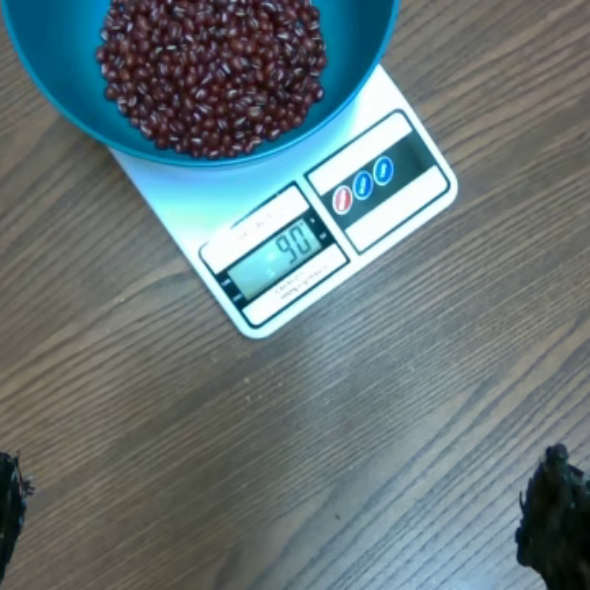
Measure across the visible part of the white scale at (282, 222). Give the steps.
Actual size ≈ 15.1 cm
Edge pixels: (182, 249), (400, 95)
Size in pixels = √((400 - 182)² + (249 - 95)²) = 267 px
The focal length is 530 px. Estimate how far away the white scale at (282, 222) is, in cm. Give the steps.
Depth = focal length × actual size / size in pixels = 530 × 15.1 / 267 = 30.0 cm
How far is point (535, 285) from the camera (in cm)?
32.2
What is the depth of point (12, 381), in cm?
31.3
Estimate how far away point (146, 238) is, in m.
0.317
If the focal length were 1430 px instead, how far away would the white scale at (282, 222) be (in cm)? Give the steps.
Depth = focal length × actual size / size in pixels = 1430 × 15.1 / 267 = 80.9 cm
